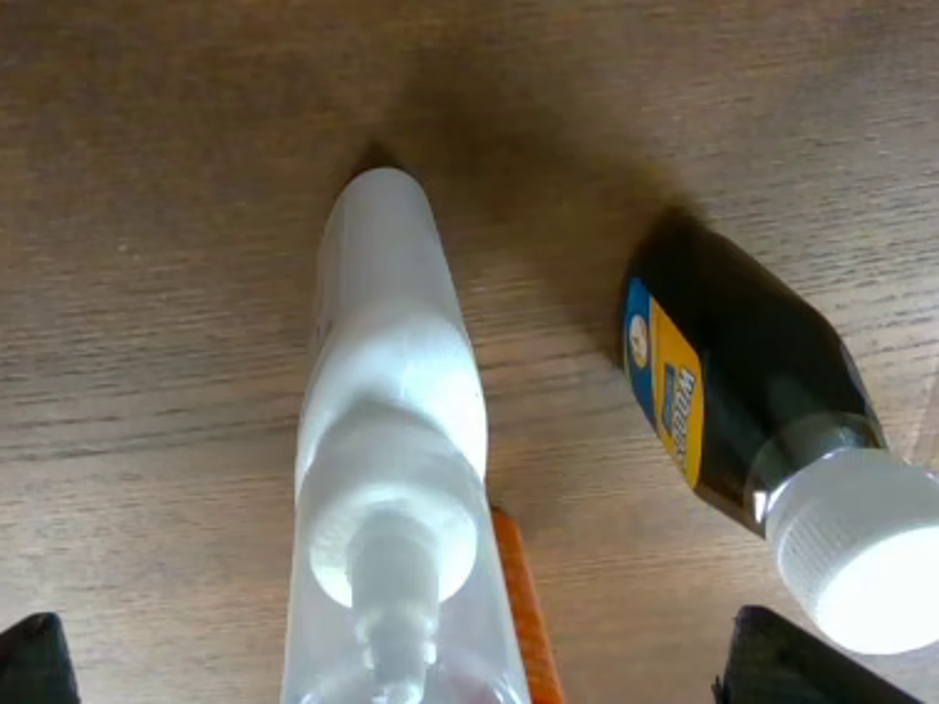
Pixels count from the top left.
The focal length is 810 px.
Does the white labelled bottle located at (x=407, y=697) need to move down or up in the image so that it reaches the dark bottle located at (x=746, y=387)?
Up.
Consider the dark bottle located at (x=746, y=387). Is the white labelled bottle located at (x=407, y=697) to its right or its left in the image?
Left.
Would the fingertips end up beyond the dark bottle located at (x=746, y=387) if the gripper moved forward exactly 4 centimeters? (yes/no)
No.
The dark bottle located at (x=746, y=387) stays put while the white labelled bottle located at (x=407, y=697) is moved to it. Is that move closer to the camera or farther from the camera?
Farther.
